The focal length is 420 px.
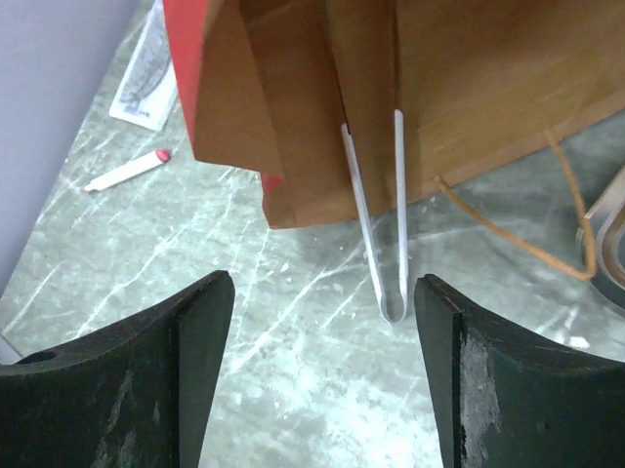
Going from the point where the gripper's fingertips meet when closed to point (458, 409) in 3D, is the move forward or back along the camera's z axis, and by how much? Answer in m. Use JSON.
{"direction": "back", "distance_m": 0.053}

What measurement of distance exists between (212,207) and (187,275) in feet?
0.21

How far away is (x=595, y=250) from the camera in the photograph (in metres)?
0.23

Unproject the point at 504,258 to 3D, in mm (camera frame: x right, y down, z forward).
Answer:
(123, 16, 265)

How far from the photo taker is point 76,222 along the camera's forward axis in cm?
45.4

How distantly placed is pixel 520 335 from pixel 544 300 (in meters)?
0.19

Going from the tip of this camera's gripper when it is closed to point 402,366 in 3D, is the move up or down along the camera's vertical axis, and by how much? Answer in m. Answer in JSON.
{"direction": "down", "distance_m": 0.071}

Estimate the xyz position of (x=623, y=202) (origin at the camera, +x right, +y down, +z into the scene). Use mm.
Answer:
(182, -19, 234)

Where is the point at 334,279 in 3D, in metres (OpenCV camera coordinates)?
(0.017, 0.034, 0.314)

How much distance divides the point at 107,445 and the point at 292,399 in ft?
0.83

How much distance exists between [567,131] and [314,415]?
257 millimetres

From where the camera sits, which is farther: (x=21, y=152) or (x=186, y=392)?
(x=21, y=152)

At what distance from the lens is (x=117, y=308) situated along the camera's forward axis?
1.330 feet

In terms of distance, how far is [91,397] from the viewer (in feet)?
0.23

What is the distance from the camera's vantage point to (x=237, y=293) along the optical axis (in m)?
0.35

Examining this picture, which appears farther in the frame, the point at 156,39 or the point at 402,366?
the point at 156,39

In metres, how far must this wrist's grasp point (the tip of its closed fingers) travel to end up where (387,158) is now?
0.17

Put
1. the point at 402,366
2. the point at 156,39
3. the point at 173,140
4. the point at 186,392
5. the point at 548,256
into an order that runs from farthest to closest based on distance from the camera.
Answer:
the point at 156,39
the point at 173,140
the point at 402,366
the point at 548,256
the point at 186,392

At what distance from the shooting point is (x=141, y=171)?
42.0 cm

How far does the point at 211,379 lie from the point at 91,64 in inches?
18.67

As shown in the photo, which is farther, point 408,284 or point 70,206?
point 70,206

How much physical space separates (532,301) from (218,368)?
0.665 ft

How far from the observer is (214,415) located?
338 millimetres

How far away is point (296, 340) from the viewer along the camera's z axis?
12.56 inches

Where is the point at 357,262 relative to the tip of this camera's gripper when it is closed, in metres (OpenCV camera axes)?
(0.029, 0.003, 0.159)

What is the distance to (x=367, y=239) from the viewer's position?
285mm

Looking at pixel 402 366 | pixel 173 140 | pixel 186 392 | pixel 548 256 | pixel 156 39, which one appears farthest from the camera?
pixel 156 39
